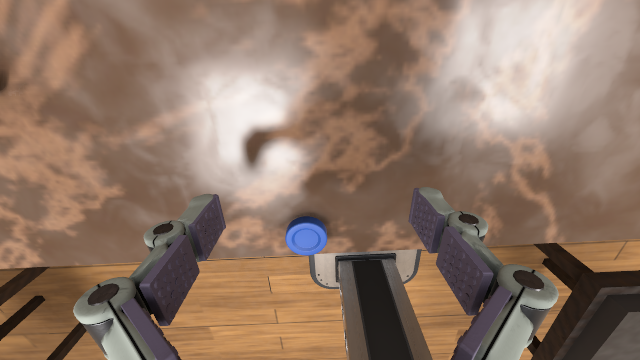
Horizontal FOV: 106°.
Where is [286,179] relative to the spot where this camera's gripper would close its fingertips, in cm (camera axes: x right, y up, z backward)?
(-2.2, 1.6, -3.7)

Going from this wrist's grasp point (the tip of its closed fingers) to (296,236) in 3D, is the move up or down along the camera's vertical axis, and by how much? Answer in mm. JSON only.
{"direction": "down", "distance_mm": 28}

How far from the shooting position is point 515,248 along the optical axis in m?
1.217

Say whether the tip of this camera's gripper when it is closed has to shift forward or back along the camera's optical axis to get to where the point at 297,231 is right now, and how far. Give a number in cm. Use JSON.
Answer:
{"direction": "forward", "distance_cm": 4.5}

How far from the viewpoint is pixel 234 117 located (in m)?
0.156

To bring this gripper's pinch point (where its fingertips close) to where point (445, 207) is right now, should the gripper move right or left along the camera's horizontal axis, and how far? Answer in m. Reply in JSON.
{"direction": "right", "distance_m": 0.061}

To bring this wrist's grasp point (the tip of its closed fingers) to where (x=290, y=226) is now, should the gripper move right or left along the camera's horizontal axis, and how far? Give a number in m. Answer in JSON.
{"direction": "left", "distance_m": 0.020}

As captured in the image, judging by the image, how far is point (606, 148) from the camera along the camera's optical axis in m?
0.169

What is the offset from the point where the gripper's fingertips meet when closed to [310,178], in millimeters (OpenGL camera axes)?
(-5, 16, -37)

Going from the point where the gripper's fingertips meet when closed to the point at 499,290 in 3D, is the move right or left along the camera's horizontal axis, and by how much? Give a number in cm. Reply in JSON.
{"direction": "right", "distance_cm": 5.7}

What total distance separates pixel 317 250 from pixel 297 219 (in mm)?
30

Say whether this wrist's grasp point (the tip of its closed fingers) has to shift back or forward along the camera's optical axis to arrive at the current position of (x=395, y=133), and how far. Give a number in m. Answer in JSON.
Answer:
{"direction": "forward", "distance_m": 0.023}

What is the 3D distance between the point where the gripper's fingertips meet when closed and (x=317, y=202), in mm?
46

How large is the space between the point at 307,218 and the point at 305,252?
29 millimetres

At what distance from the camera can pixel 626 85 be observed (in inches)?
5.94

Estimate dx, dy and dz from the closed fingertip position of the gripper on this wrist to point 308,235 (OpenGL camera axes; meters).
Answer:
(-0.007, -0.027, -0.048)

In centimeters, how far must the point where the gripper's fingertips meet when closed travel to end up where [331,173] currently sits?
4.2

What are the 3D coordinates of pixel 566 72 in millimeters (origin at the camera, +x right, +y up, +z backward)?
(148, 65, -147)

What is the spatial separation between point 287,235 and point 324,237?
0.028 m

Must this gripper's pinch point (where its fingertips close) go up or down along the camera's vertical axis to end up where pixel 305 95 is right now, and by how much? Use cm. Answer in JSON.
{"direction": "up", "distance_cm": 6.7}
